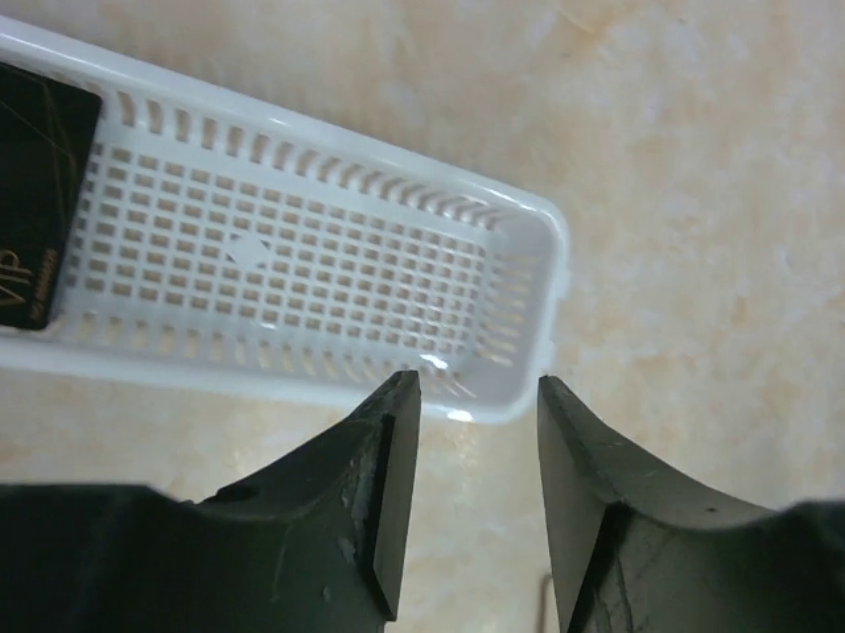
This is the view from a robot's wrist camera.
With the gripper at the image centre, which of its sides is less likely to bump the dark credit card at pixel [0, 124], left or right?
Right.
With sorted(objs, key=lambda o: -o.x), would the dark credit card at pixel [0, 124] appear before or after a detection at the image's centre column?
After.
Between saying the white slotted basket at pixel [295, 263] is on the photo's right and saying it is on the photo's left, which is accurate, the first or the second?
The second.
